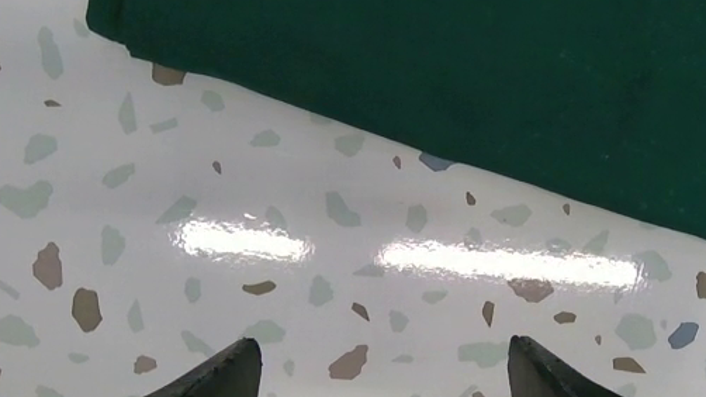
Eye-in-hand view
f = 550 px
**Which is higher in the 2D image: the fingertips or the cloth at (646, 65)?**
the cloth at (646, 65)

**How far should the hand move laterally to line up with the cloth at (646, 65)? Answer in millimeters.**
98mm to the right

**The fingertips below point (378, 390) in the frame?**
no

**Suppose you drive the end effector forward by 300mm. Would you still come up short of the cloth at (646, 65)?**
no

